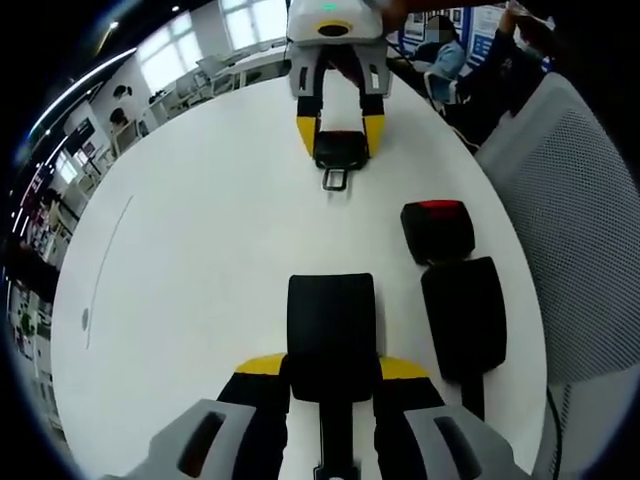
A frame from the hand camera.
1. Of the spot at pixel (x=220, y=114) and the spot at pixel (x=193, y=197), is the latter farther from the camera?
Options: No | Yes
No
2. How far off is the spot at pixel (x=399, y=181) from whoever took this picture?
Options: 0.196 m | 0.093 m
0.196 m
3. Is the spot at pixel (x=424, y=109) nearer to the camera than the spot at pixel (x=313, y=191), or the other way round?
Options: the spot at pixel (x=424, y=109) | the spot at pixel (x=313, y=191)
the spot at pixel (x=313, y=191)
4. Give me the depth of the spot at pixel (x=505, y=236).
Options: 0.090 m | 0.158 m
0.158 m
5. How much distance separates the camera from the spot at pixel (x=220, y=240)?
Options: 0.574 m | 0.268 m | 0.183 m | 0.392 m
0.183 m
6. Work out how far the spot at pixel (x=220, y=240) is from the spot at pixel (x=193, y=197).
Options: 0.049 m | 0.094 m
0.094 m
